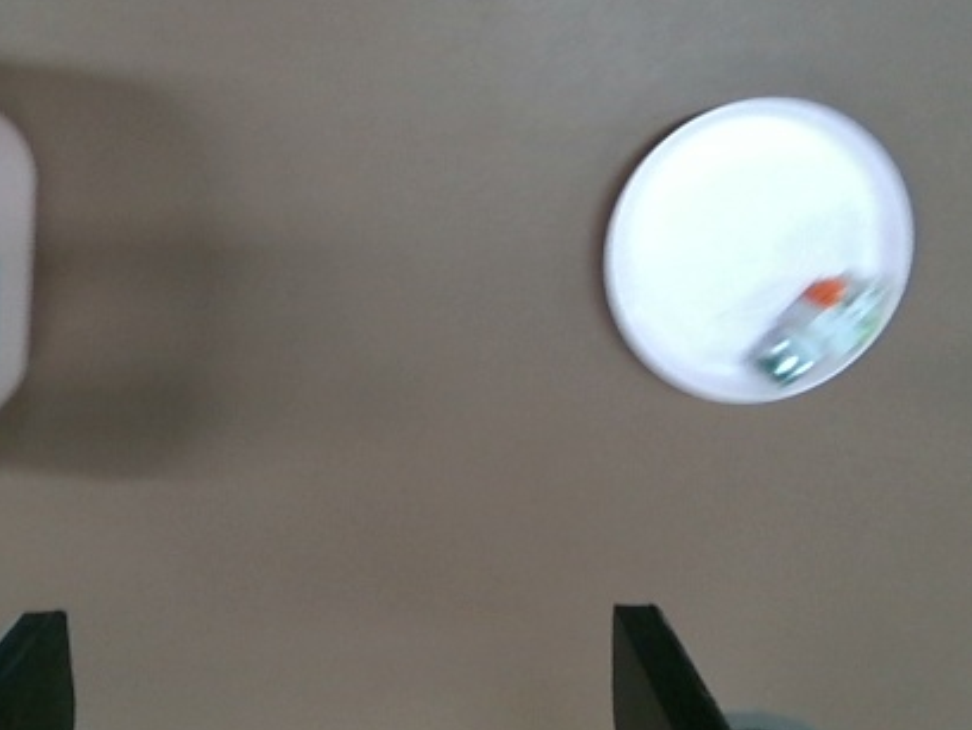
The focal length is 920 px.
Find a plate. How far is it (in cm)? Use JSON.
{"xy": [764, 198], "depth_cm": 56.2}
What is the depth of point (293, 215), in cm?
56.4
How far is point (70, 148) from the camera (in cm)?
55.6
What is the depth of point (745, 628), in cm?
61.4
